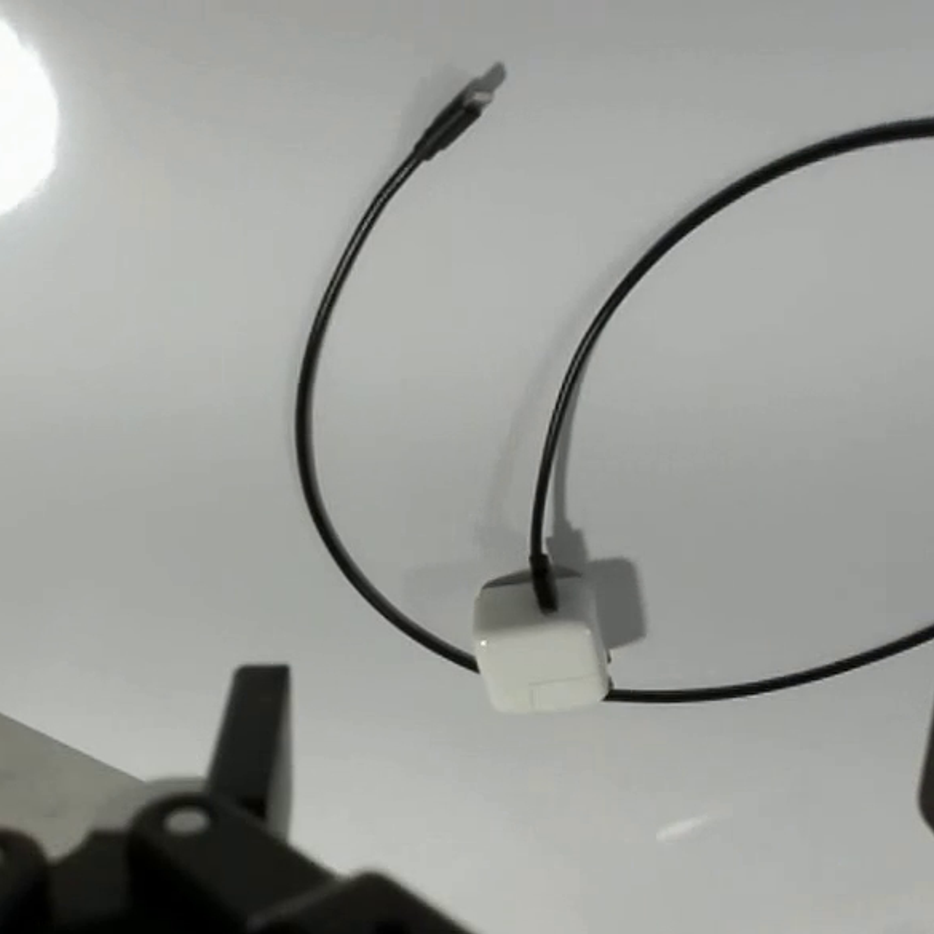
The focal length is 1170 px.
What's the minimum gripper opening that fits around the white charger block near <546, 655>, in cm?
5 centimeters
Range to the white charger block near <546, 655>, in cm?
43 centimeters
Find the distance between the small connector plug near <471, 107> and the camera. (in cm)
32 centimeters
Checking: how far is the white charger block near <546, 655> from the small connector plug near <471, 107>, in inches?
8 inches
